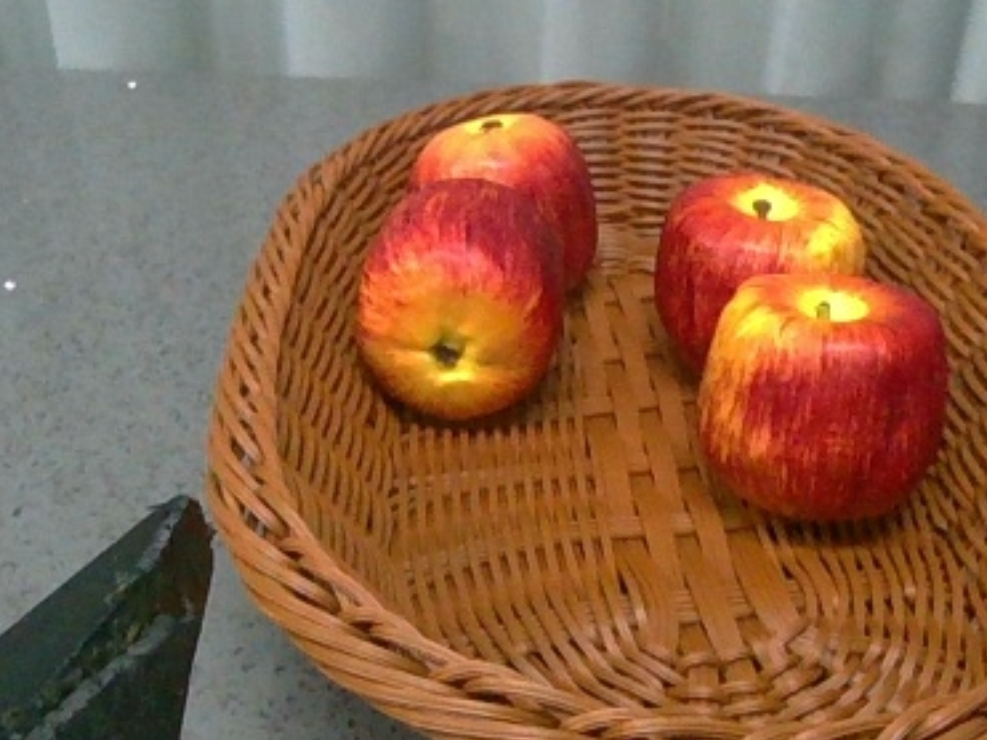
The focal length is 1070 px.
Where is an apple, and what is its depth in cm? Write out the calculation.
Position in the image: (823, 392)
Edge pixels: (701, 397), (945, 397)
Size in pixels = 945 - 701 = 244 px
Actual size ~ 6.4 cm
Depth = focal length * actual size / size in pixels = 1070 * 6.4 / 244 = 28.1 cm
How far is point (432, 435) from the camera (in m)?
0.333
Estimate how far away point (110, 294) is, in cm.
42.8
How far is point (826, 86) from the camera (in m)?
0.679
